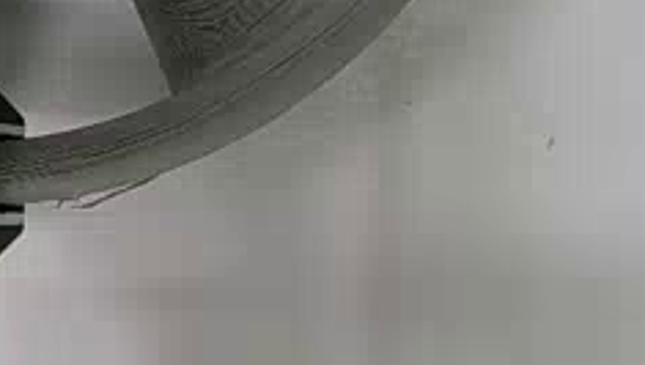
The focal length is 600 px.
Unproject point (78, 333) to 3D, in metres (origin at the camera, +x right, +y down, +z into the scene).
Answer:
(-0.085, 0.053, 0.200)

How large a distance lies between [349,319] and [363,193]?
0.04 metres

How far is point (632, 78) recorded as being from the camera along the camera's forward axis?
0.23 meters

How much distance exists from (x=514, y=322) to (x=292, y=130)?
0.10 m

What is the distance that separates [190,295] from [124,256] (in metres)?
0.03

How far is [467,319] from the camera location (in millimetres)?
218

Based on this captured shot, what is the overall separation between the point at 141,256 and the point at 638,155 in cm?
18.3

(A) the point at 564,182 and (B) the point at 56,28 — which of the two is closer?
(B) the point at 56,28

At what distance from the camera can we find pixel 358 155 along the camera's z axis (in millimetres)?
214

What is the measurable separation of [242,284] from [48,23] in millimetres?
115

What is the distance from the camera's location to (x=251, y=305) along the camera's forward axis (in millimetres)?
208

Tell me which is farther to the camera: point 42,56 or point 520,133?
point 520,133

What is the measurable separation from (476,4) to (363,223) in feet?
0.30

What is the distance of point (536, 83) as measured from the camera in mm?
223

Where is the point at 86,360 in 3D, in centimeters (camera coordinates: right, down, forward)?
(-8.3, 6.3, 20.0)

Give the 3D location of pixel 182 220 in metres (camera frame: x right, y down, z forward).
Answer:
(-0.049, 0.014, 0.205)

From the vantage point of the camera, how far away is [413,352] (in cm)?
21.6

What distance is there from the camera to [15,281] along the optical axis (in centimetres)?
19.7

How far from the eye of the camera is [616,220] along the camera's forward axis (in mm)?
226

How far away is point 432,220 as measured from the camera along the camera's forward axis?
0.712ft

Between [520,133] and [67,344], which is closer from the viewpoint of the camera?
[67,344]
